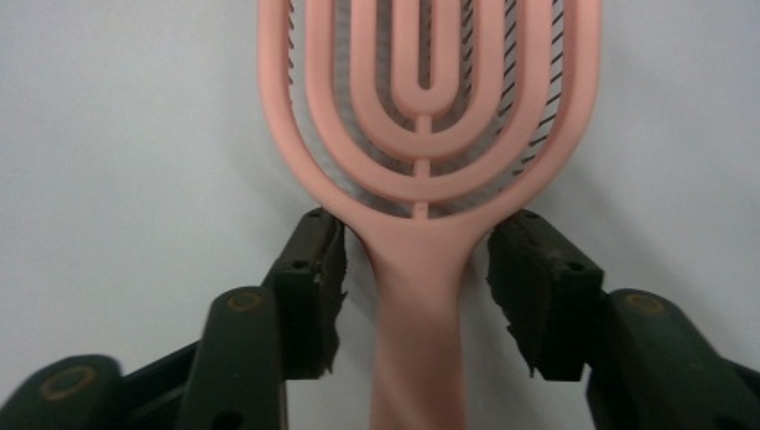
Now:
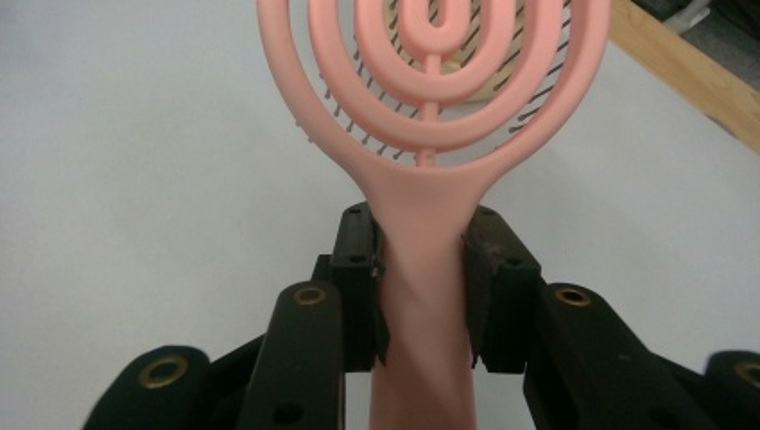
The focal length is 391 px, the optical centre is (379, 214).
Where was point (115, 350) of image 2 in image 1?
out of view
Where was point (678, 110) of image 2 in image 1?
out of view
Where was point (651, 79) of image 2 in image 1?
out of view
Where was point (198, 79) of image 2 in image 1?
out of view
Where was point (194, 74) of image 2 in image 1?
out of view
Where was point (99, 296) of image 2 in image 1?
out of view
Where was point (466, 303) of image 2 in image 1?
on the gripper
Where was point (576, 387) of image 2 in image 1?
on the gripper
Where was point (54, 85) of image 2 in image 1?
out of view
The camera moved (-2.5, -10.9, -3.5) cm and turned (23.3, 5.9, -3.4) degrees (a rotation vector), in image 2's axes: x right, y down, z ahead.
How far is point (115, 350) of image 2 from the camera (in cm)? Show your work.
Match in image 1: out of view, so can't triangulate
Depth ≈ 16.7 cm
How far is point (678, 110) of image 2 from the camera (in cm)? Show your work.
Match in image 1: out of view, so can't triangulate
Depth ≈ 27.3 cm
